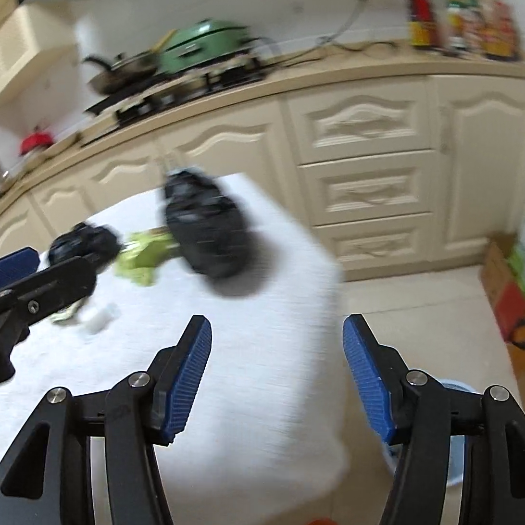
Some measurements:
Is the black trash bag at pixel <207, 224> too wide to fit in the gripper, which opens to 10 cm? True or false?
False.
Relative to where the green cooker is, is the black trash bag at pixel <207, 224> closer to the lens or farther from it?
Closer.
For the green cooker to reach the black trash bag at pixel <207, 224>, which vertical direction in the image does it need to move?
Down.
